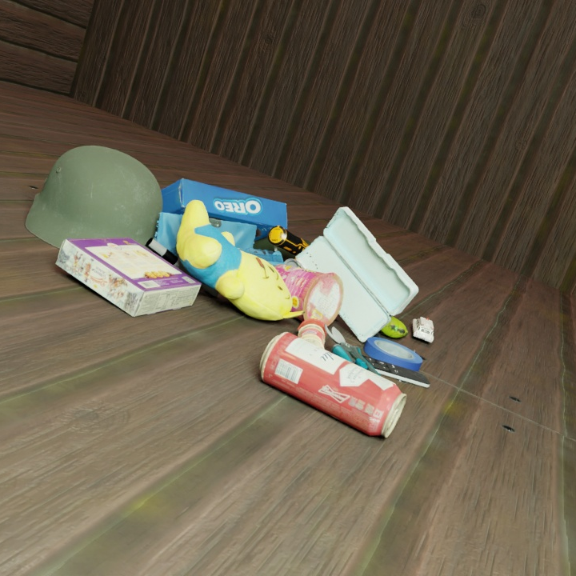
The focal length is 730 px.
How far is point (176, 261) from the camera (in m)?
1.125
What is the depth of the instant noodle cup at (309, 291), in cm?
120.7
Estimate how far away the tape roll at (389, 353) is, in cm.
116.9
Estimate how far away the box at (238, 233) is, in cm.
124.6
